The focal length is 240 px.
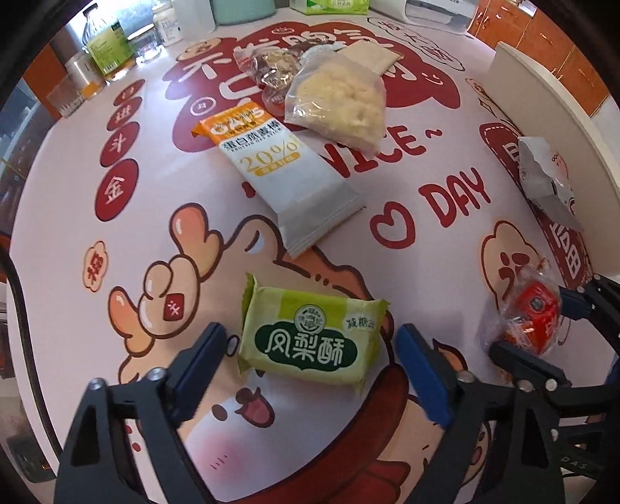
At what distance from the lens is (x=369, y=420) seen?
0.10 m

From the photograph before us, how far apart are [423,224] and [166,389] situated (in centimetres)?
15.4

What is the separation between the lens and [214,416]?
0.10m

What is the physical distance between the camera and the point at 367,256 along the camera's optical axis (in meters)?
0.13

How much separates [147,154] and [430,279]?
23.2 cm

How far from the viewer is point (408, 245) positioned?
0.13m

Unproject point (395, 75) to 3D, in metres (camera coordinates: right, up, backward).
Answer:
(0.092, 0.199, -0.182)

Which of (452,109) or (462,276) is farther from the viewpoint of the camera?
(452,109)

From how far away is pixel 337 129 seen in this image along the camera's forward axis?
122mm

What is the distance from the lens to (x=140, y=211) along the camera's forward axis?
0.14 m

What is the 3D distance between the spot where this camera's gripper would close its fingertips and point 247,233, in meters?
0.06

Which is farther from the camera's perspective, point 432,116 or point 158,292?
point 432,116

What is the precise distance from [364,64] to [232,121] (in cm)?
14.9

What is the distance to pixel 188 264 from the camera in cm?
12.7

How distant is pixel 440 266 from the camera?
12.7 cm

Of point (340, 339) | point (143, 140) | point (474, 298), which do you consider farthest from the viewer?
point (143, 140)

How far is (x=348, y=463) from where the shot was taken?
97 millimetres

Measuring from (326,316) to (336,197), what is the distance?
60 mm

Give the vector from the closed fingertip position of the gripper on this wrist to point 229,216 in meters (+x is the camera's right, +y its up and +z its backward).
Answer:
(-0.047, 0.062, -0.005)

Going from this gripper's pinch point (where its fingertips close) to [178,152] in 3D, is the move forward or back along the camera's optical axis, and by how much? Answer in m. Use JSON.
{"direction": "forward", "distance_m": 0.021}

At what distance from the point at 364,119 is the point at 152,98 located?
0.24m

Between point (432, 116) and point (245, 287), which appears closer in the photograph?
point (245, 287)

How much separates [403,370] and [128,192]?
22.6 cm

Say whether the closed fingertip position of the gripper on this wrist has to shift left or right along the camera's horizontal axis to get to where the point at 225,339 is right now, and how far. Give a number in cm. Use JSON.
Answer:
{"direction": "left", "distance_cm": 4.1}

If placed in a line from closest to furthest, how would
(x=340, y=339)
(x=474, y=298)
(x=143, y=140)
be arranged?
(x=340, y=339) < (x=474, y=298) < (x=143, y=140)

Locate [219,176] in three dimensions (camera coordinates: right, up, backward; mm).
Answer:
(-59, 57, -143)

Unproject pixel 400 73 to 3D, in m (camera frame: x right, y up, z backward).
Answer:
(0.100, 0.206, -0.184)
